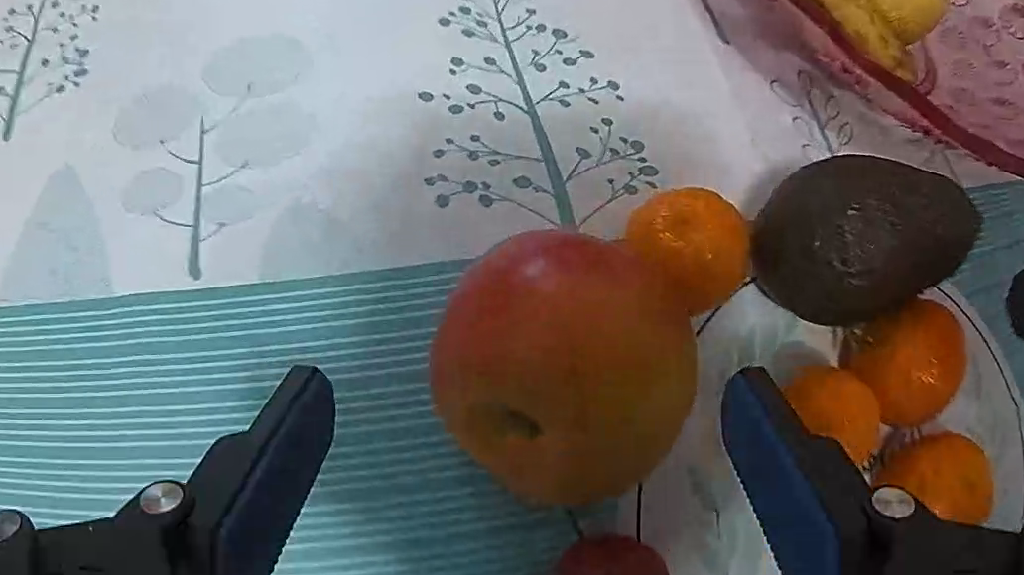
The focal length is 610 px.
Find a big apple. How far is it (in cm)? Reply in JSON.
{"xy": [562, 364], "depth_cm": 12.6}
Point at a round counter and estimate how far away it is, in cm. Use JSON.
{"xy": [29, 61], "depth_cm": 20.6}
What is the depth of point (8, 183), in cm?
18.0
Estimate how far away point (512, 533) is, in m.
0.16
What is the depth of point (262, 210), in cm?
19.3
